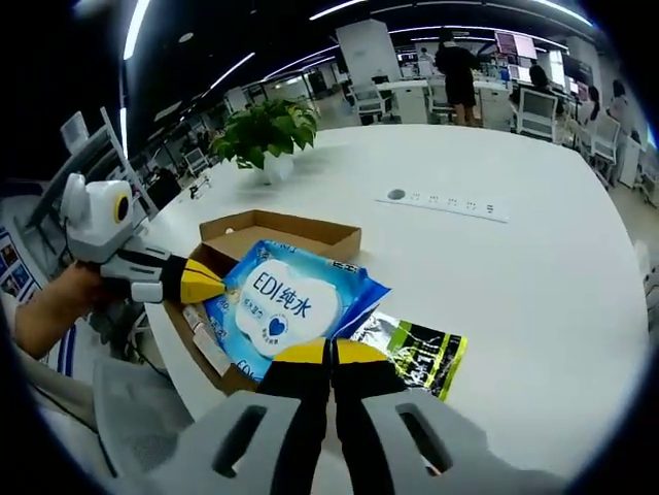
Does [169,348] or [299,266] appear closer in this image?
[299,266]

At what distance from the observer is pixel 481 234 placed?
315mm

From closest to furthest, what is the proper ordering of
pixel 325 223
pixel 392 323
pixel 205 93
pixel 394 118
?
pixel 392 323 → pixel 325 223 → pixel 394 118 → pixel 205 93

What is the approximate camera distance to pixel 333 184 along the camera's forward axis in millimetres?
597

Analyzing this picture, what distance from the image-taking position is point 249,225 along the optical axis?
513mm

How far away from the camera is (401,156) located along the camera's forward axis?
1.991 feet

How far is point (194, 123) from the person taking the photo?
4.80 meters

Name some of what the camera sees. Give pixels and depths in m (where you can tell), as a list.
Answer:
- potted plant (263, 132): 0.580 m
- green-black packet (417, 356): 0.222 m
- white table (535, 258)
- shoe box (269, 236)

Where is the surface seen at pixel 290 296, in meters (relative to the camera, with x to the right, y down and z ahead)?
(-0.031, 0.041, 0.164)

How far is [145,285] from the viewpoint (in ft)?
0.44

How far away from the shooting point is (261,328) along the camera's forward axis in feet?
0.51

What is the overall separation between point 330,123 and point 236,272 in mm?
4994

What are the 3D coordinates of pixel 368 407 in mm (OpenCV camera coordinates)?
(12, 50, 52)

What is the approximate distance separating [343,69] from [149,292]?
598.4 cm

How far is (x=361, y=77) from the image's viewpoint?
13.565ft

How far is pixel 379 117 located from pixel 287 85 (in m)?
3.74

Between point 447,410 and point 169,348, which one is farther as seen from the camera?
point 169,348

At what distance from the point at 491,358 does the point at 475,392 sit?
0.05 m
